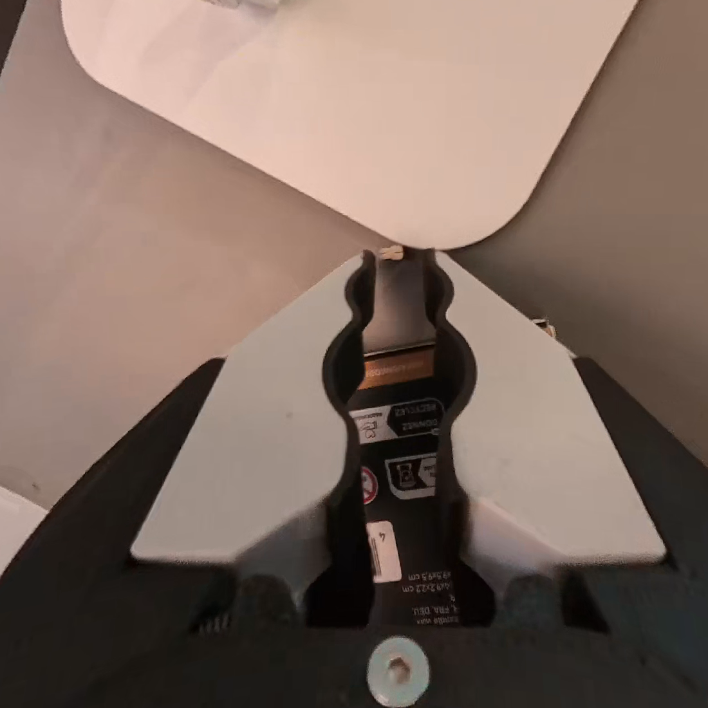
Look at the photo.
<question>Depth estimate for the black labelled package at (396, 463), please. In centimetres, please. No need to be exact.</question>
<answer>14 cm</answer>
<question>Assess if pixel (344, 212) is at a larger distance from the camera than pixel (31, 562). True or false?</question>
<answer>true</answer>
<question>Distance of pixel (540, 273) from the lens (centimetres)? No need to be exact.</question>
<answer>14 cm</answer>
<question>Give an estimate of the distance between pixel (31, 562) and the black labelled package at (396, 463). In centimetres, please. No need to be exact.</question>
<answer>9 cm</answer>
